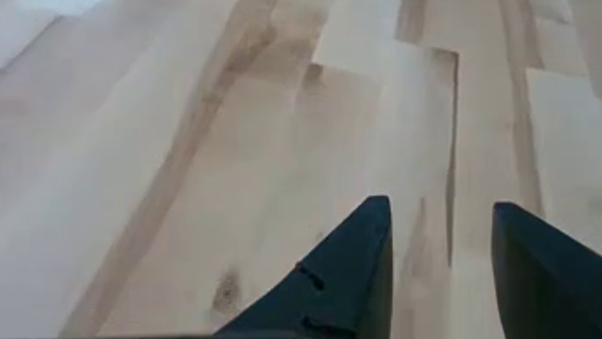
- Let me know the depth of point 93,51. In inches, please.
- 12.5 in.
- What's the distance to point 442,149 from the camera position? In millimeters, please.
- 278 mm.
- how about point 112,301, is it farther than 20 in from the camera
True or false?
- False.
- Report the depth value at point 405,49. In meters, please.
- 0.340 m.
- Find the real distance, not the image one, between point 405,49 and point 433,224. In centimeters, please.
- 13.8 cm.
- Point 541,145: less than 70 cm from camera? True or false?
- True.
